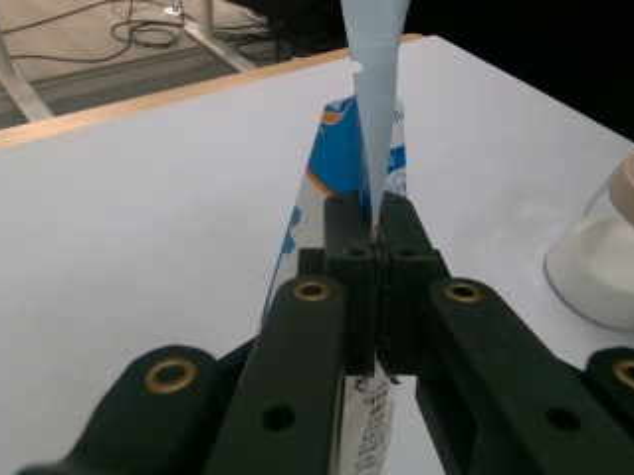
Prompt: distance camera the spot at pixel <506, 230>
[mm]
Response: About 334 millimetres

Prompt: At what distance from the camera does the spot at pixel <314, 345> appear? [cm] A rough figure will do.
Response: About 6 centimetres

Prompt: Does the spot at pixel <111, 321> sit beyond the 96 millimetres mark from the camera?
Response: Yes

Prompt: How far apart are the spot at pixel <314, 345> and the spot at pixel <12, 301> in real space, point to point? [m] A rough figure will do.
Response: About 0.23 metres

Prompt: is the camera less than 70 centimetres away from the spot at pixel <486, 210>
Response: Yes

